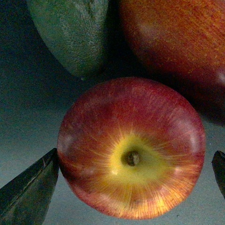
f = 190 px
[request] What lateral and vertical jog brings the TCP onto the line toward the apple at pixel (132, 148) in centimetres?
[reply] left by 0.2; up by 1.5
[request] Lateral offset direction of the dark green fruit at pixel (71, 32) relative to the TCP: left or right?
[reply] left
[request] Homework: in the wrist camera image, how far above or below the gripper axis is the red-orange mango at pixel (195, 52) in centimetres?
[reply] up by 5.1
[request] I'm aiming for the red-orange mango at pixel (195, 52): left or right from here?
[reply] right
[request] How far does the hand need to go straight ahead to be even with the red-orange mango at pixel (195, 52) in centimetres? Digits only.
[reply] 1.6
